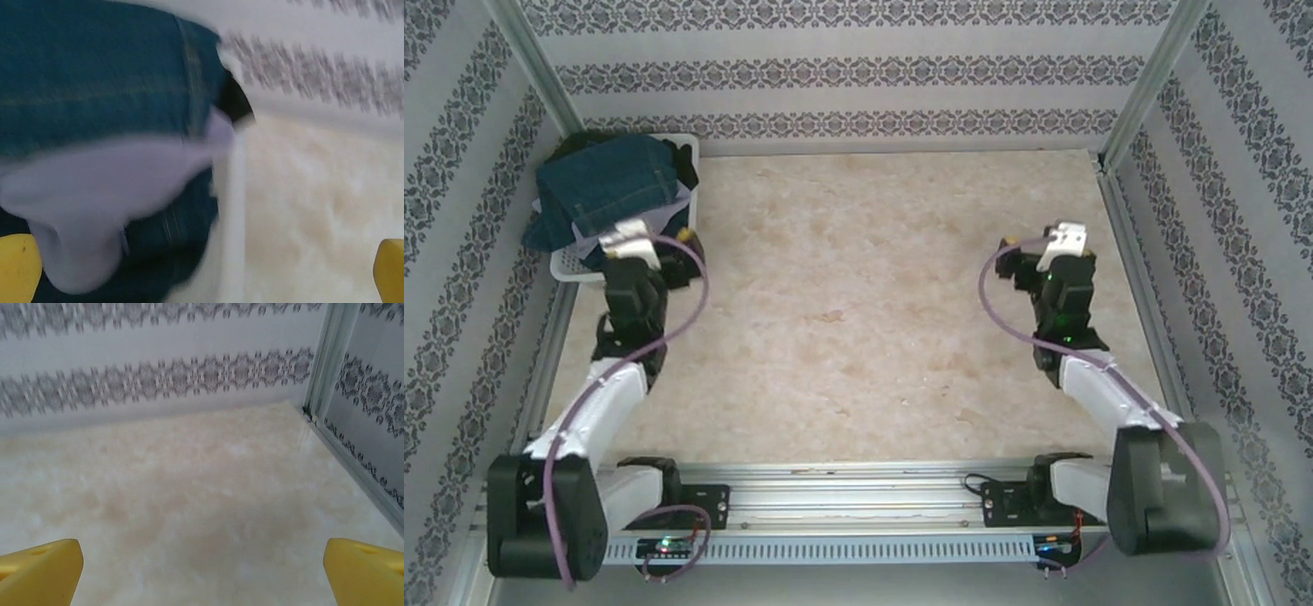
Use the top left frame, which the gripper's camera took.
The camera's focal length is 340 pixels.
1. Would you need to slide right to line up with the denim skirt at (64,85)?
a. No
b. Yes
a
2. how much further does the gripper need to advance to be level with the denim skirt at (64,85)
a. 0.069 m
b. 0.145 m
b
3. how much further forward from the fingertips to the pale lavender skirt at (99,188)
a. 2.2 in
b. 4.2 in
b
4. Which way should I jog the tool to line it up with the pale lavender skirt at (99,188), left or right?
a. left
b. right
a
